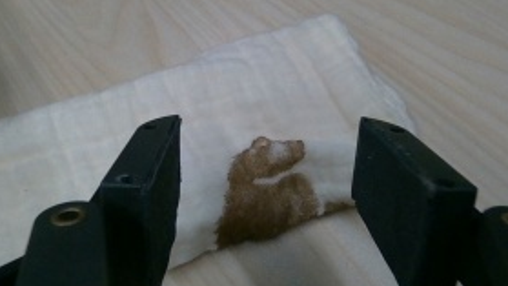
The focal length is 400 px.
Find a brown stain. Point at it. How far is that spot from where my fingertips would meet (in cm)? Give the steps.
Where the fingertips would meet: at (260, 139), depth ≈ 11.2 cm
Brown stain: at (264, 206), depth ≈ 13.6 cm
Forward = object depth - fingertip depth = 13.6 - 11.2 = 2.4 cm
Right of the fingertips ≈ 0.4 cm
Down from the fingertips ≈ 2.5 cm
Distance = sqrt(forward^2 + right^2 + down^2) = sqrt(2.4^2 + 0.4^2 + 2.5^2) = 3.5 cm
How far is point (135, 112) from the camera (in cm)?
16.3
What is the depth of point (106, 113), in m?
0.163
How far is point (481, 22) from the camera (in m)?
0.176
